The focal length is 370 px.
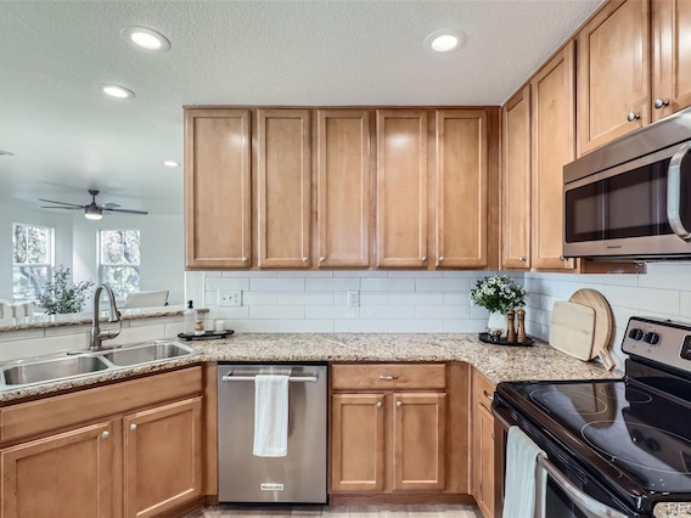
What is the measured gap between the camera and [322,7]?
4.54ft

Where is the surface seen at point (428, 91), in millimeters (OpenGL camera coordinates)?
(474, 947, -2051)

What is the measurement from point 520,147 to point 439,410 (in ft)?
5.00

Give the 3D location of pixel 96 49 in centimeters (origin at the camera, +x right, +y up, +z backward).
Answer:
(-113, 95, -170)

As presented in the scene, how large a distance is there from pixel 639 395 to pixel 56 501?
2396 mm

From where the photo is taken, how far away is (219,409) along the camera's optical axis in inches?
80.0

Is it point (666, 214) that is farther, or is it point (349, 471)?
point (349, 471)

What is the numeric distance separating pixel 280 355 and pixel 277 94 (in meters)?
1.48

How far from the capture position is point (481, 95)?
2.10 m

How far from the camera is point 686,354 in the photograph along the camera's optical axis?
1200mm

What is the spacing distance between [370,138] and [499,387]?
1.58 metres

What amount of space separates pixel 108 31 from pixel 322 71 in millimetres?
921

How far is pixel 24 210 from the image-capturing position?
656 centimetres

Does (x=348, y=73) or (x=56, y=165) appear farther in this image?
(x=56, y=165)

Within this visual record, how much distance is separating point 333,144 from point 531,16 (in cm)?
120

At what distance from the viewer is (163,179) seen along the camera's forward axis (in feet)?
14.4

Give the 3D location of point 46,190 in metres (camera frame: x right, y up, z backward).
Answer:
(-3.98, 0.92, -5.01)

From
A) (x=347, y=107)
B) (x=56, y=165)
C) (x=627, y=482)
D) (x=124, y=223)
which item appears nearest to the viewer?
(x=627, y=482)

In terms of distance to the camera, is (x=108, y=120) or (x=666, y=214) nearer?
(x=666, y=214)

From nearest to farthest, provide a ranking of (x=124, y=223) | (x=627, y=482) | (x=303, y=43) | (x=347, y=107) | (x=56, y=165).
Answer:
(x=627, y=482)
(x=303, y=43)
(x=347, y=107)
(x=56, y=165)
(x=124, y=223)

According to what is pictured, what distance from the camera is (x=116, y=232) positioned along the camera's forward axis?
7.76 meters

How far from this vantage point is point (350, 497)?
2069 mm

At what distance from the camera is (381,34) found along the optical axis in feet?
5.03
